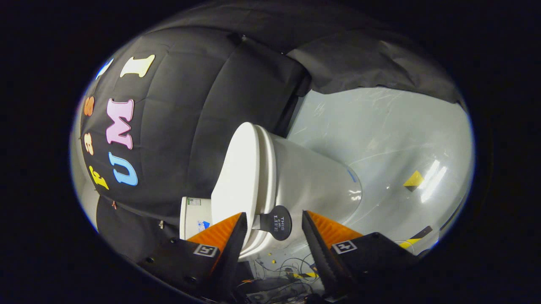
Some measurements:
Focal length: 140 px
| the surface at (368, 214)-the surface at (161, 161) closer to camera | surface at (368, 214) |
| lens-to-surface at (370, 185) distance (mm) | 354 |
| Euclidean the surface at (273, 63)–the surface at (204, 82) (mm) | 432 |
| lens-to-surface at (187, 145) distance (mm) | 725 |
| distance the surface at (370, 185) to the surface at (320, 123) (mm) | 392 |
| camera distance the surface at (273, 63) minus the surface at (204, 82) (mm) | 91 |
